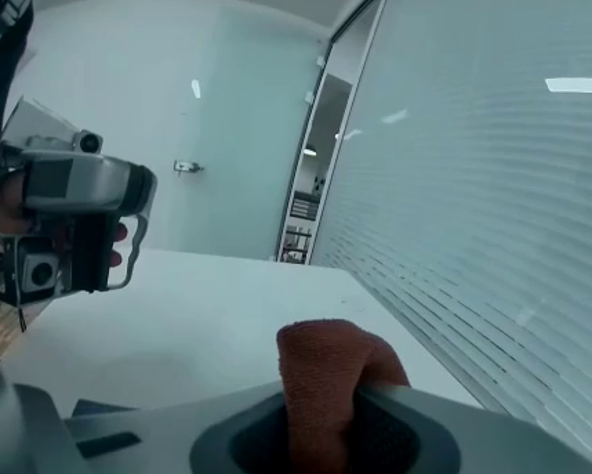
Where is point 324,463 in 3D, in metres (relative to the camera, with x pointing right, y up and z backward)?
(0.008, -0.090, -0.054)

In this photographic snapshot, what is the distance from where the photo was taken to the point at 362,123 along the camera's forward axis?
29.06 inches

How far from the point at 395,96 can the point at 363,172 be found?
265mm

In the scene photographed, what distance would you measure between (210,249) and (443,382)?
1.930 meters

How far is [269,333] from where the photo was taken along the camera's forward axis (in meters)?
0.278

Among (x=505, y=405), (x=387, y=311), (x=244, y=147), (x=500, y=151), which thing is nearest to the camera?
(x=505, y=405)

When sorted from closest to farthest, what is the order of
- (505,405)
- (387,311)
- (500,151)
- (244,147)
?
1. (505,405)
2. (500,151)
3. (387,311)
4. (244,147)

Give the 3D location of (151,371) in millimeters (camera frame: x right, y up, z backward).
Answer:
(-163, -135, -177)

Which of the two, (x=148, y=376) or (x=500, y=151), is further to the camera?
(x=500, y=151)

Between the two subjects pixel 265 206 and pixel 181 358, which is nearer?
pixel 181 358

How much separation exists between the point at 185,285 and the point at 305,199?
206.3 centimetres

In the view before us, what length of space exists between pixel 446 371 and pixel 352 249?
1.506ft

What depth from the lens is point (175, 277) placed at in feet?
1.274

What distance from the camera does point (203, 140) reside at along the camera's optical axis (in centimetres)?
165.7

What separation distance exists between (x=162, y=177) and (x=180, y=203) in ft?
0.878

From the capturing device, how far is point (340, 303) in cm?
40.1

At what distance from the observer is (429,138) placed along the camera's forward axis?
410 millimetres

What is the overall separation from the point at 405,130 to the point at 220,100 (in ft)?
5.487

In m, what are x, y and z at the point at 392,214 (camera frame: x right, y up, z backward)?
(0.242, 0.062, -0.497)

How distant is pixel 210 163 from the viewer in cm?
171.4

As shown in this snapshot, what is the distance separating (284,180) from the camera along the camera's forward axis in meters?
1.902

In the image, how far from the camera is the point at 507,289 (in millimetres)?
202

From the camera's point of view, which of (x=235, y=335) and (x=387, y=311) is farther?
(x=387, y=311)
